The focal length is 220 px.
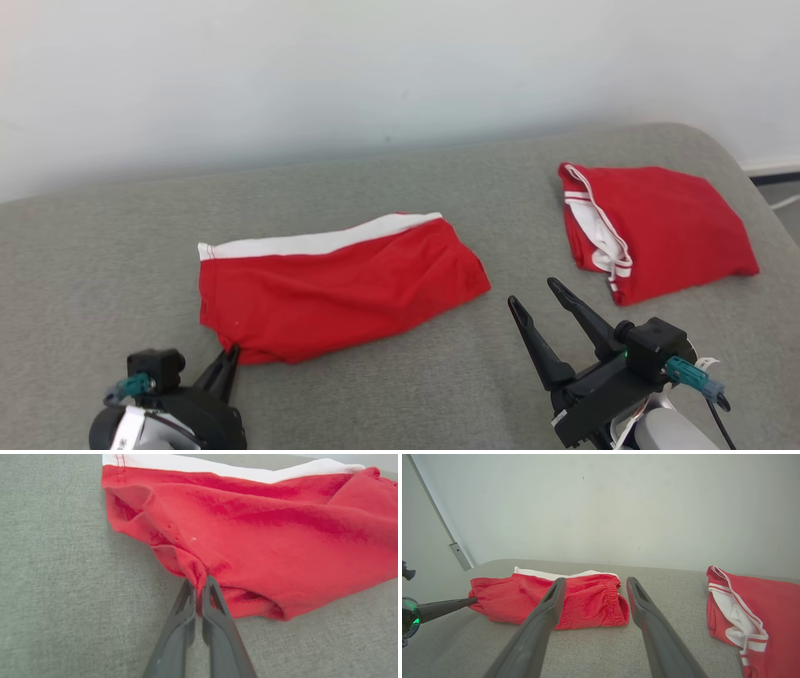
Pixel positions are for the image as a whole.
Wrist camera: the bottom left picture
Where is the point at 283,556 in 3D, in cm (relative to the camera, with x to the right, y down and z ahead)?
(5.6, -0.6, 14.1)

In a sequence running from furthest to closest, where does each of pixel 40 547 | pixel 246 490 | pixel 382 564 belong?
1. pixel 246 490
2. pixel 382 564
3. pixel 40 547

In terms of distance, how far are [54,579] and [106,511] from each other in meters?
0.061

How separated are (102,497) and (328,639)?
7.25 inches

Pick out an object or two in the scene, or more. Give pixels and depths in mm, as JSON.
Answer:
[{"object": "garment", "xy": [267, 535], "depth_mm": 151}]

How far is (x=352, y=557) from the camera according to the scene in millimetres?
149

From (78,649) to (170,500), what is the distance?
105mm

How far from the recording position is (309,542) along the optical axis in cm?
15.1

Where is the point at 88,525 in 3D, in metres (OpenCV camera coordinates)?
(-0.074, -0.027, 0.141)

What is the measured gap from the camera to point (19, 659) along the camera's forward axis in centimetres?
9.2

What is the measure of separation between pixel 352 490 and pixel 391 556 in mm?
63

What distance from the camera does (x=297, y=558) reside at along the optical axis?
142 mm

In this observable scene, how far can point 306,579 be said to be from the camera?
0.132 metres

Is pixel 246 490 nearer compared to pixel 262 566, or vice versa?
pixel 262 566

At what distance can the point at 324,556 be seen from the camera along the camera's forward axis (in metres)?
0.146

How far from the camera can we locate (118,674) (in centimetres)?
9.8

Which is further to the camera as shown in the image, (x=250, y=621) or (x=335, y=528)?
(x=335, y=528)

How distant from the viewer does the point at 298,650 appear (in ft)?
0.413
